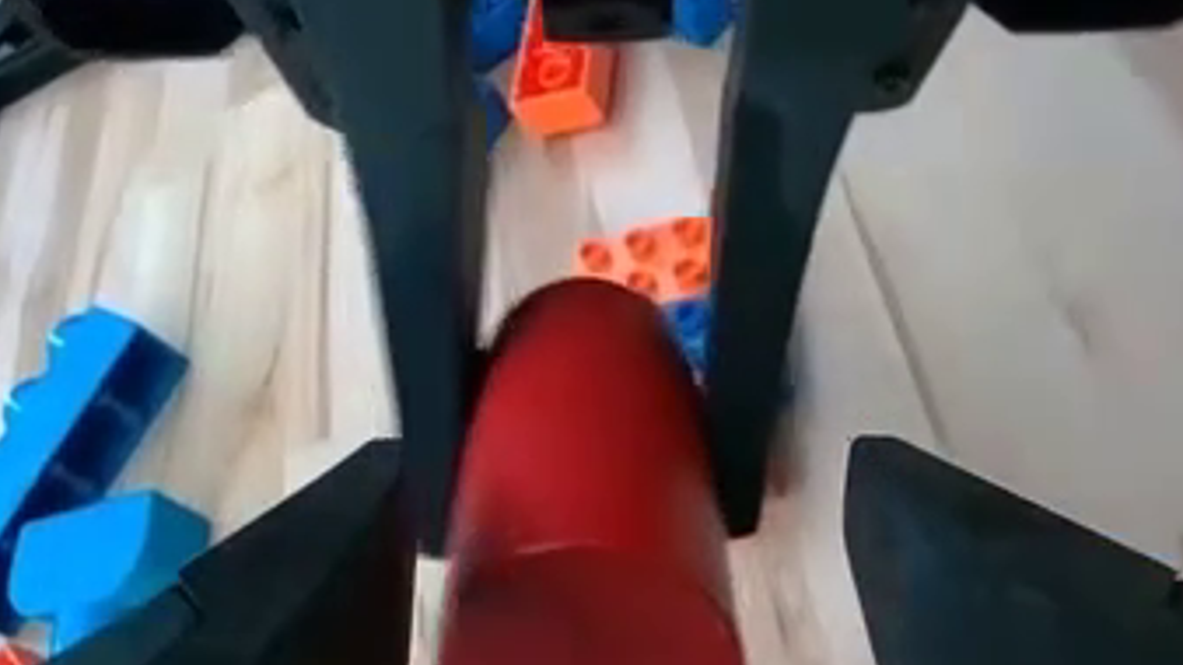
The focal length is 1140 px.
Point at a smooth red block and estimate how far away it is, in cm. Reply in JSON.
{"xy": [589, 652], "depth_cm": 10.3}
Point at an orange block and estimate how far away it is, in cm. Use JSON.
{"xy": [565, 71], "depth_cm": 43.9}
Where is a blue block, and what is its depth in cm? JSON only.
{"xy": [82, 411], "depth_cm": 44.0}
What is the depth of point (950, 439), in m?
0.31
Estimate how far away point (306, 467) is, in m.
0.41
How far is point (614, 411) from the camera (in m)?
0.12
